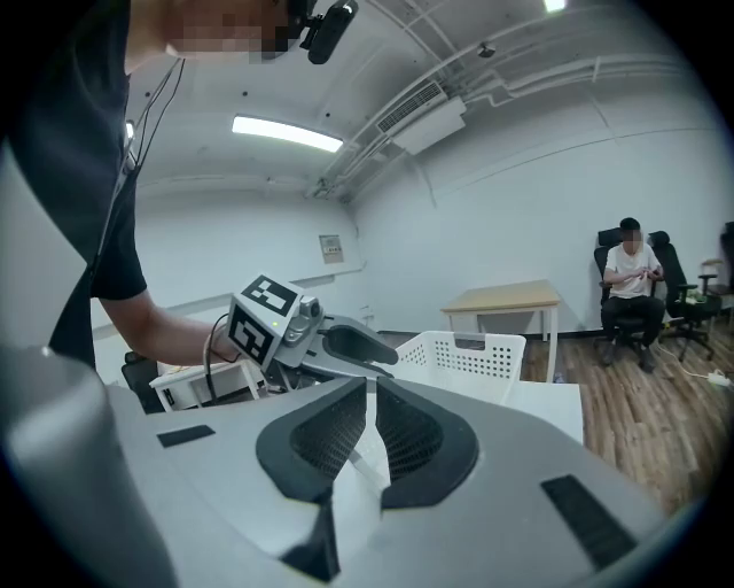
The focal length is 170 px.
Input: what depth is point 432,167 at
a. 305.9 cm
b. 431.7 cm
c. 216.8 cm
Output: c
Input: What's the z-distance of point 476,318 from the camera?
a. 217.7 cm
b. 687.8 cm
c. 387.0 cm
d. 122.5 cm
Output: a
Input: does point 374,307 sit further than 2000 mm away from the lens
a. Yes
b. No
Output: a
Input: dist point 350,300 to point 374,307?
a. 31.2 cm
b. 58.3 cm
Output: b
